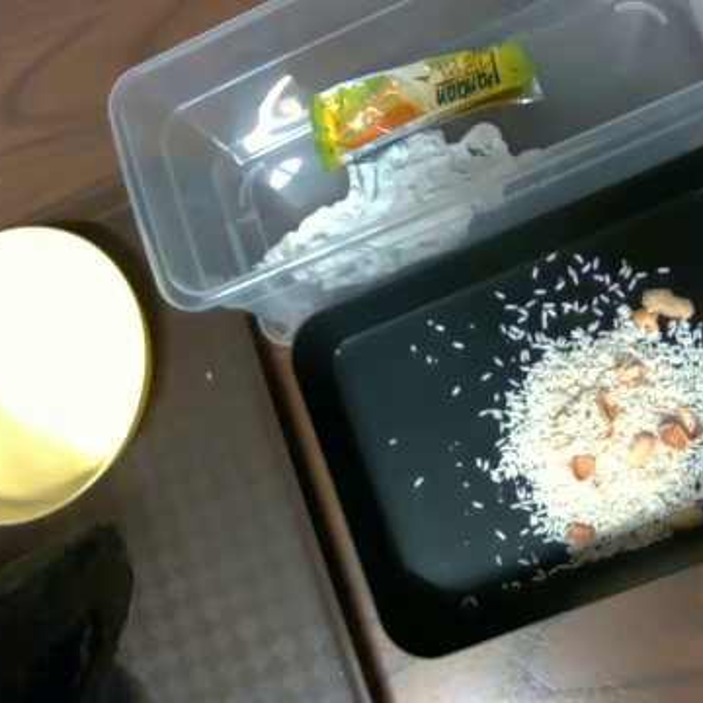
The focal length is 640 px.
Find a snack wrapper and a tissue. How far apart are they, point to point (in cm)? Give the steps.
Snack wrapper: pixel (422, 98), depth ≈ 36.7 cm
Tissue: pixel (372, 196), depth ≈ 37.1 cm
Offset in the image plane ≈ 6.3 cm
Depth offset = 37.1 - 36.7 = 0.4 cm
Straight-line distance = √(offset in the image plane² + depth offset²) = √(6.3² + 0.4²) = 6.3 cm
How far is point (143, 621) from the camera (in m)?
0.377
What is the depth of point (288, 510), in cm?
37.1
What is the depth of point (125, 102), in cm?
30.8
